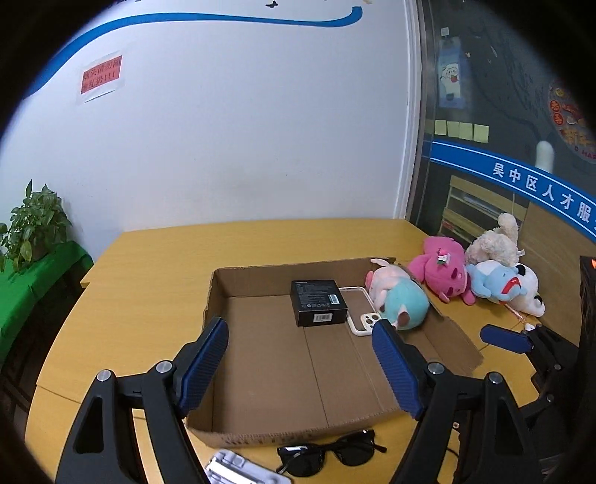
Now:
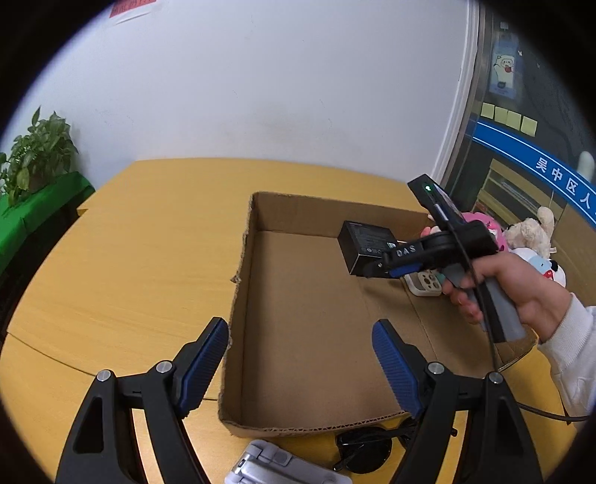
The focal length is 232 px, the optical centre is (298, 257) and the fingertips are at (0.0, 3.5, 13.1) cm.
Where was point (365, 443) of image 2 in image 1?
[299, 454]
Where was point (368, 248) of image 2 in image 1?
[308, 304]
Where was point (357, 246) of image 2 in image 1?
[299, 303]
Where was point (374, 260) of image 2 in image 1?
[314, 313]
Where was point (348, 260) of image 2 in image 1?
[296, 314]
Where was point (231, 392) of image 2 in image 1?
[203, 417]
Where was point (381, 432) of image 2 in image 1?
[314, 447]
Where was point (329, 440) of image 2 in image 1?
[275, 451]
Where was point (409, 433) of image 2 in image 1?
[341, 447]
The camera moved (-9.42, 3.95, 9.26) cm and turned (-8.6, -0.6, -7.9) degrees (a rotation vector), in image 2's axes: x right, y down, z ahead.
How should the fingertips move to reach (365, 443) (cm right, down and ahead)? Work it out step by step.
In image 1: (299, 454)
Lens distortion: too large to triangulate
Depth by eye ≈ 16.4 cm
Right of the camera ≈ 6.5 cm
Down from the camera ≈ 18.3 cm
Offset = (right, down, depth) - fingertips = (6.5, 18.3, 16.4) - (0.0, 3.5, 13.1) = (6.5, 14.8, 3.3) cm
Is that point where the fingertips would close? no
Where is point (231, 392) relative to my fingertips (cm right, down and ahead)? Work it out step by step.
In image 1: (203, 417)
Lens distortion: too large to triangulate
Depth by eye ≈ 15.9 cm
Right of the camera ≈ -5.5 cm
Down from the camera ≈ 11.0 cm
Offset = (right, down, depth) - fingertips = (-5.5, 11.0, 15.9) - (0.0, 3.5, 13.1) = (-5.5, 7.5, 2.8) cm
Is that point where the fingertips would close? no
